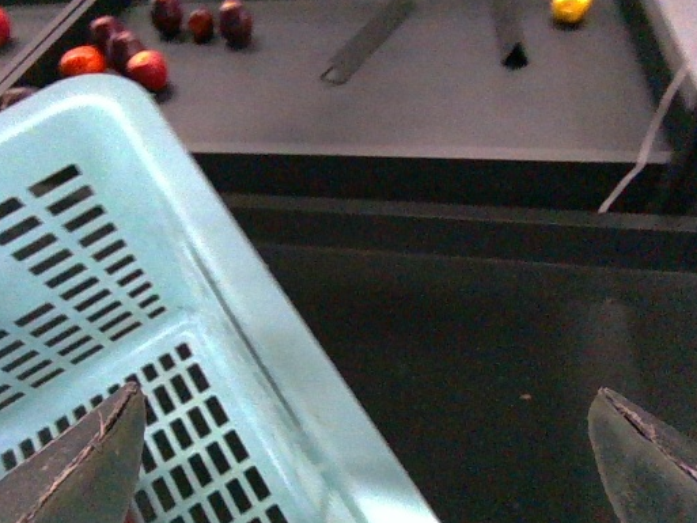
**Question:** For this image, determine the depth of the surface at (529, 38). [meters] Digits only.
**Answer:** 1.07

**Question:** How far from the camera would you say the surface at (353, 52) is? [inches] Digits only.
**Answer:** 42

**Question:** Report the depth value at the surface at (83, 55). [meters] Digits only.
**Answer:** 1.07

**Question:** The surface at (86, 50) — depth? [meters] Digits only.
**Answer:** 1.07

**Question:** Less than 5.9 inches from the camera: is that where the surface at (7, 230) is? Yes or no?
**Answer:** No.

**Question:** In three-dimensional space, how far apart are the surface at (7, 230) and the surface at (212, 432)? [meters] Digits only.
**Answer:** 0.19

